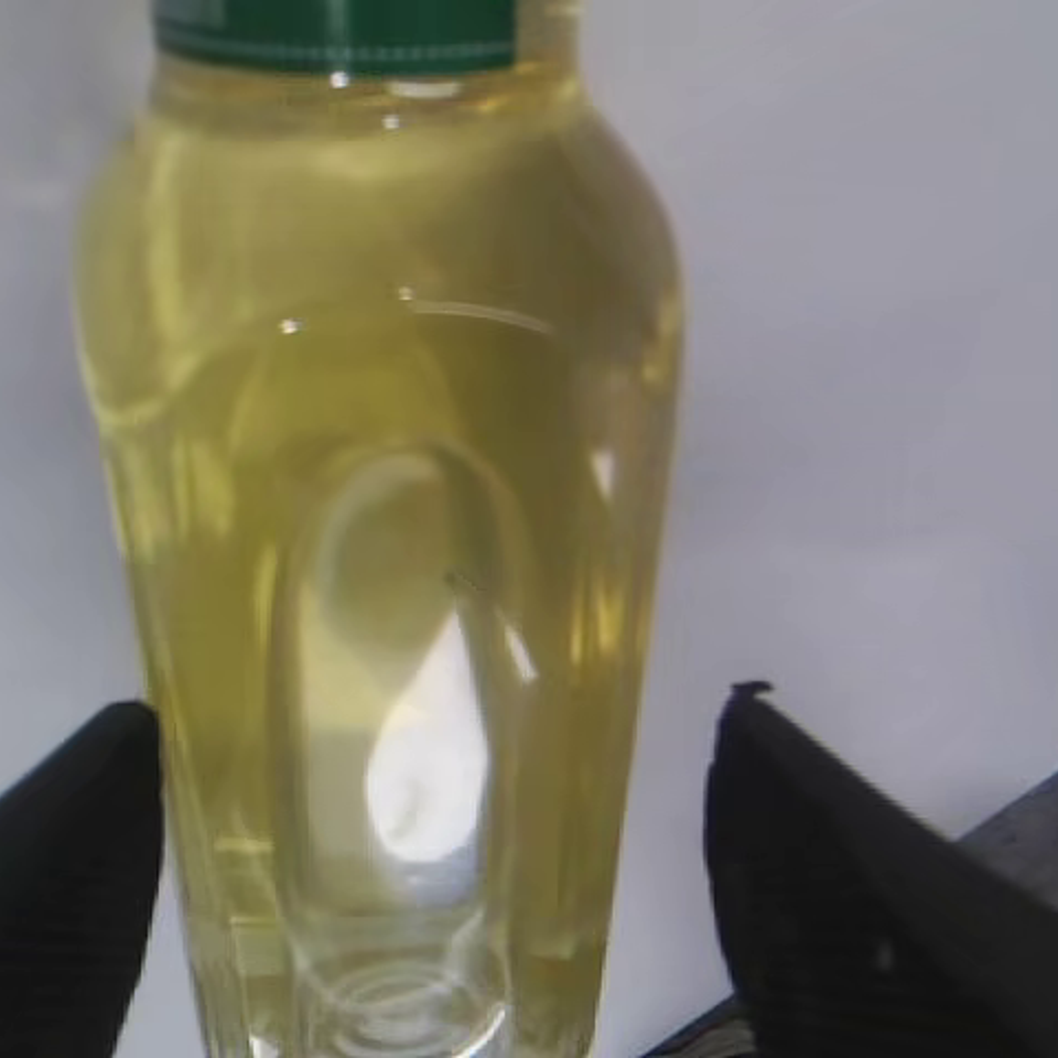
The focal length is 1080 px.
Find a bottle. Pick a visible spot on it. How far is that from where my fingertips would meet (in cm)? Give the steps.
Where the fingertips would meet: at (437, 779), depth ≈ 12.0 cm
Bottle: at (380, 296), depth ≈ 14.9 cm
Forward = object depth - fingertip depth = 14.9 - 12.0 = 2.9 cm
Right of the fingertips ≈ -0.7 cm
Down from the fingertips ≈ -5.9 cm
Total distance = √(forward² + right² + down²) = √(2.9² + (-0.7)² + (-5.9)²) = 6.6 cm
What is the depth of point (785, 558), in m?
0.18
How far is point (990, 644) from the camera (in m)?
0.20
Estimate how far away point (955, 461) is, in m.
0.18
